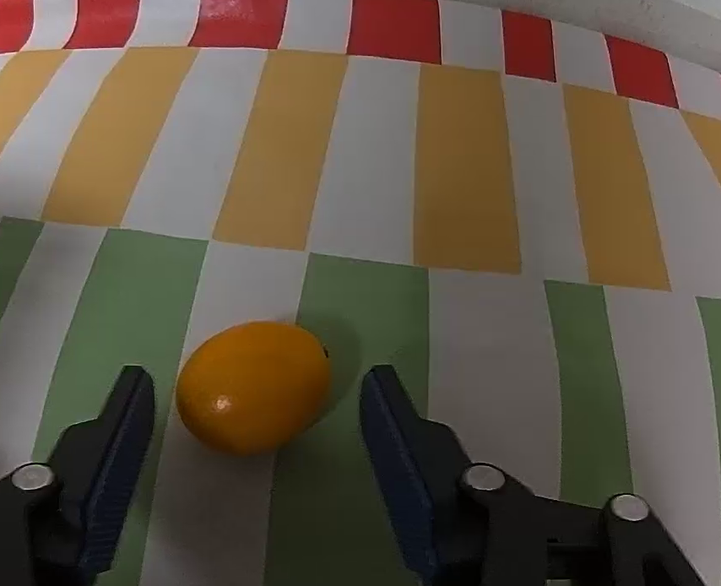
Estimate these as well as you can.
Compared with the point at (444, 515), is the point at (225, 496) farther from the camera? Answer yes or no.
Yes.
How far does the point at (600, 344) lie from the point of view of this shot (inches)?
Around 6.2 inches.
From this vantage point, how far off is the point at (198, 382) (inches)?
Around 4.6 inches.
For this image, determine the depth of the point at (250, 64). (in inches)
Around 8.3 inches.
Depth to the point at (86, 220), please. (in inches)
Around 6.4 inches.
